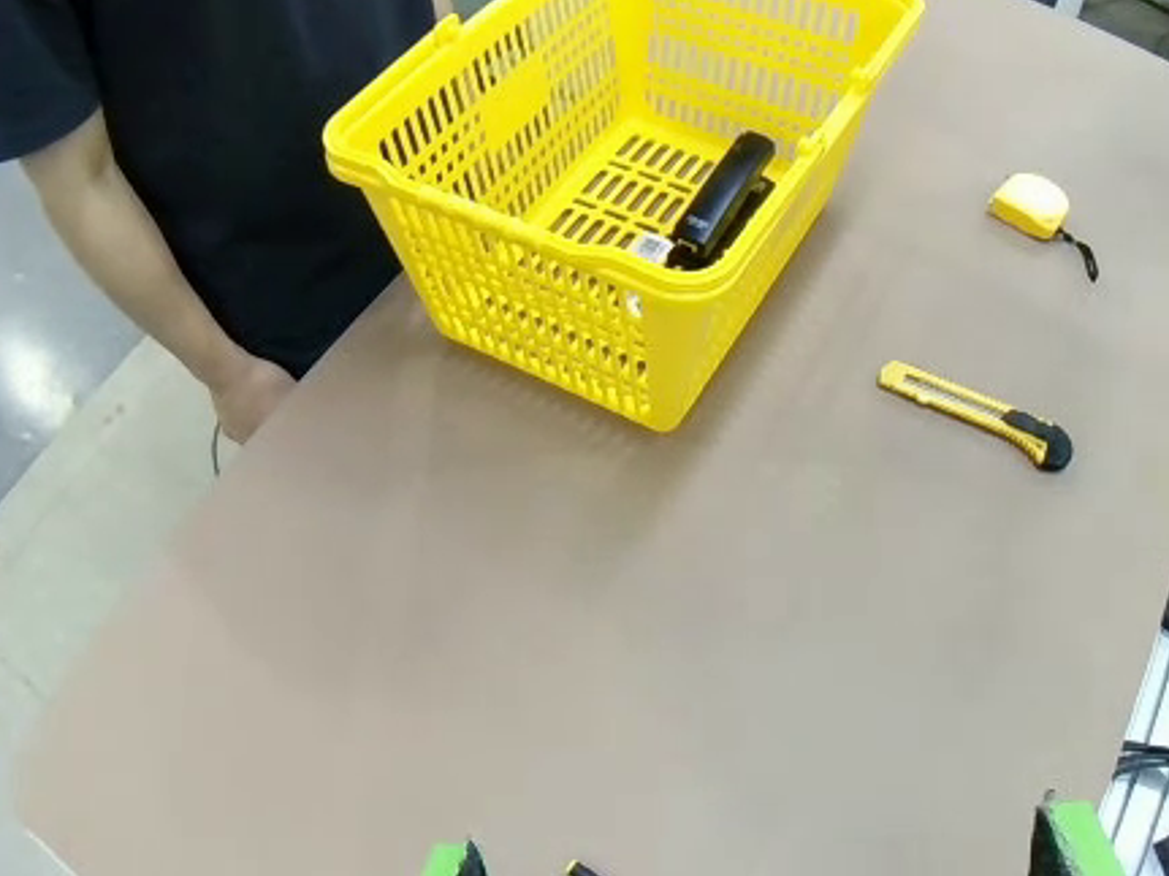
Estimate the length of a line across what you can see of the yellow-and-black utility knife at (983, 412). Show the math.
Physical size: about 14.4 cm
Edges: (887, 364), (1071, 457)
Size in the image = sqrt((1071 - 887)^2 + (457 - 364)^2) = 206 px
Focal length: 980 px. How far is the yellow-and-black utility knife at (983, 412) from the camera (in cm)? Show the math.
Depth = focal length * physical size / size in the image = 980 * 14.4 / 206 = 68.5 cm
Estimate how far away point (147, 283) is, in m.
0.672
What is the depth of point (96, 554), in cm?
152.8
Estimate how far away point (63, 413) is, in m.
1.670
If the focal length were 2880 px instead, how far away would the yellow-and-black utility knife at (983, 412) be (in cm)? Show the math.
Depth = focal length * physical size / size in the image = 2880 * 14.4 / 206 = 201.3 cm
